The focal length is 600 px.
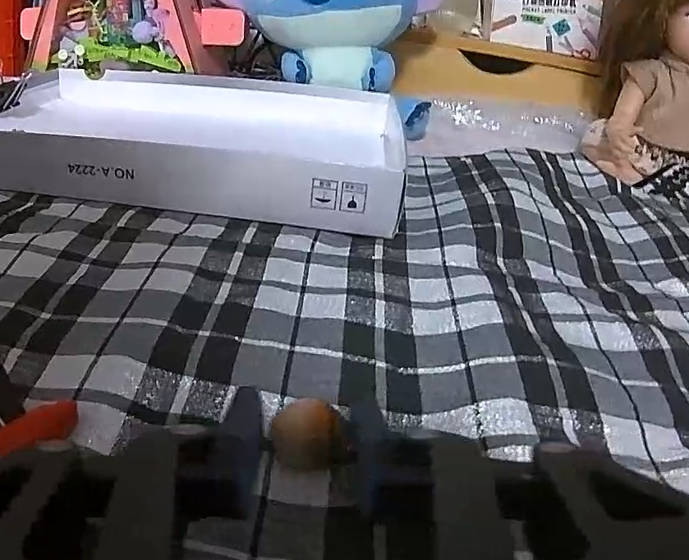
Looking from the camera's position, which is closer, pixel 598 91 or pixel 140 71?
pixel 140 71

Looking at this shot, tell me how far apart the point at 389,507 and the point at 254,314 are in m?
0.144

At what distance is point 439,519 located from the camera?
0.231 feet

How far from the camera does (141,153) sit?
0.942 feet

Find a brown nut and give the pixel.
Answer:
(304, 433)

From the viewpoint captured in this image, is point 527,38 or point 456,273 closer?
point 456,273

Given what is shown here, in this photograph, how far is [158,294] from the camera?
0.741 feet

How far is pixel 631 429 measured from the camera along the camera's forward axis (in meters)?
0.186

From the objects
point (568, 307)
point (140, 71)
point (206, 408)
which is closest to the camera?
point (206, 408)

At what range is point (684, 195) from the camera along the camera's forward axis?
17.53 inches

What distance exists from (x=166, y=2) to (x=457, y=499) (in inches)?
19.53

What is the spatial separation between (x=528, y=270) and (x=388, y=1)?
0.945 ft

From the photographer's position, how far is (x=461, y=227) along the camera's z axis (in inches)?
12.23

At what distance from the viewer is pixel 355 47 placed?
488 millimetres

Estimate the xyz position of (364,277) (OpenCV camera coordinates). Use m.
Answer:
(0.008, -0.001, 0.260)

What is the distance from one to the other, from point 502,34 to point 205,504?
0.587 metres

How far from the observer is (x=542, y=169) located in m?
0.409

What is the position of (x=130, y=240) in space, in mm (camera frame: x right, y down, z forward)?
(-96, -17, 264)
